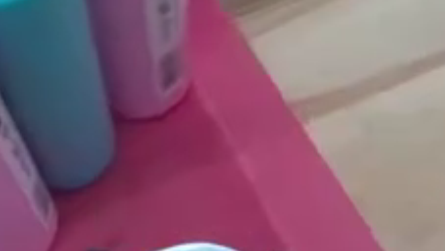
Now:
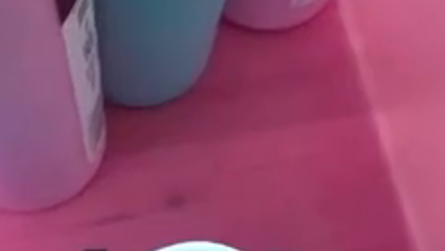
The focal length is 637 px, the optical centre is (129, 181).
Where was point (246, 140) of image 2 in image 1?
[153, 193]
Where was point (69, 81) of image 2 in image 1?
[10, 173]
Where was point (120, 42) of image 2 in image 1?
[45, 147]
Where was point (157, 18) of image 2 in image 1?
[61, 127]
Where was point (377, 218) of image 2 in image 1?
[253, 223]
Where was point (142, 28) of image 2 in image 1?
[54, 135]
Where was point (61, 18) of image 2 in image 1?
out of view
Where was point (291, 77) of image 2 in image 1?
[175, 145]
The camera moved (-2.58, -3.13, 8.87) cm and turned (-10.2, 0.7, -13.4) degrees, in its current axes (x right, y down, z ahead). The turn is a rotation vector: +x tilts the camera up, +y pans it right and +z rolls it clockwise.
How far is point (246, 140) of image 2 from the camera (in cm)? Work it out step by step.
Same point in image 1: (153, 193)
Lens distortion: small
With the camera's turn undone = (153, 193) rotated by (10.2, -0.7, 13.4) degrees = (155, 84)
Shift in x = 155 − 246 = -91 px
Pixels from centre = 155 − 129 = 26 px
Depth = (focal length × move right − pixels from centre × move ahead) / shift = (637 × (-2.58) − 26 × 8.87) / (-91) = (-1643.46 − 230.62) / (-91) = -1874.08 / (-91) = 20.6 cm
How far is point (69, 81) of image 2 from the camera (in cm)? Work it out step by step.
Same point in image 1: (10, 173)
Lens distortion: small
With the camera's turn undone = (10, 173) rotated by (10.2, -0.7, 13.4) degrees = (18, 30)
Shift in x = 18 − 69 = -51 px
Pixels from centre = 18 − 129 = -111 px
Depth = (focal length × move right − pixels from centre × move ahead) / shift = (637 × (-2.58) − (-111) × 8.87) / (-51) = (-1643.46 − (-984.57)) / (-51) = -658.89 / (-51) = 12.9 cm
